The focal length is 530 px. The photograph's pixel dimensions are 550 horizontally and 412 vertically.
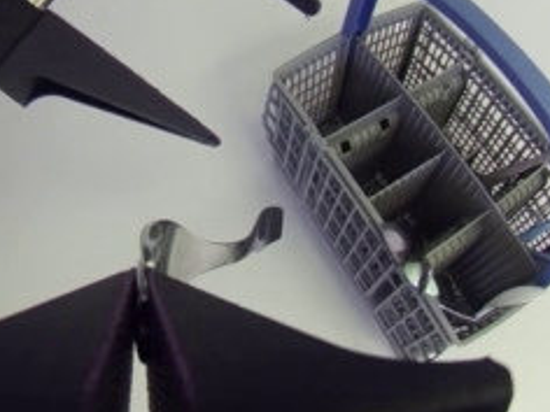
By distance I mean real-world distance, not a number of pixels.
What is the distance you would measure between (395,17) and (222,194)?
203 mm

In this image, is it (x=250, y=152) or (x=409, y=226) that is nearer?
(x=409, y=226)

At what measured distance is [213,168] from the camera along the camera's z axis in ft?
1.502

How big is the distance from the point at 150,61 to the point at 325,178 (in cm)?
25.1

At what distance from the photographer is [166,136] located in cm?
47.0

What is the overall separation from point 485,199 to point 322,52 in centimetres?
15.4

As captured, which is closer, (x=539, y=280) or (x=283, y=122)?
(x=539, y=280)

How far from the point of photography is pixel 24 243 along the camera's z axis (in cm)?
42.2

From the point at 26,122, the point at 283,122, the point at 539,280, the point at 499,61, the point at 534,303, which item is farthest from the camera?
the point at 26,122

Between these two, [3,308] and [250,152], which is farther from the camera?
[250,152]

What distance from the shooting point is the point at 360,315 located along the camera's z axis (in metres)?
0.412

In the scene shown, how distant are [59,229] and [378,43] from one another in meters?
0.309

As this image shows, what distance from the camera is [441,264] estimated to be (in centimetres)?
34.2

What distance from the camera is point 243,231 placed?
0.437m

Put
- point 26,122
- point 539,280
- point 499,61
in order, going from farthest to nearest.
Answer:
point 26,122 → point 539,280 → point 499,61

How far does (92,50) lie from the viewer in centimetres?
16.3

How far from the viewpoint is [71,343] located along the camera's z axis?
0.196 ft

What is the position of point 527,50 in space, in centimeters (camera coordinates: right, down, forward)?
(29.2, -16.0, 52.9)

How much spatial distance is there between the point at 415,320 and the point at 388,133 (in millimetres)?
138

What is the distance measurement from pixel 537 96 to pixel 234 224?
0.883 ft

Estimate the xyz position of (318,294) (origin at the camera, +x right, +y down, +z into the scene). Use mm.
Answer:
(36, 70, 418)

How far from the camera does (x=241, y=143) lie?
0.470 m

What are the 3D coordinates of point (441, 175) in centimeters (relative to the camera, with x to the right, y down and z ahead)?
(11.7, -1.8, 35.8)
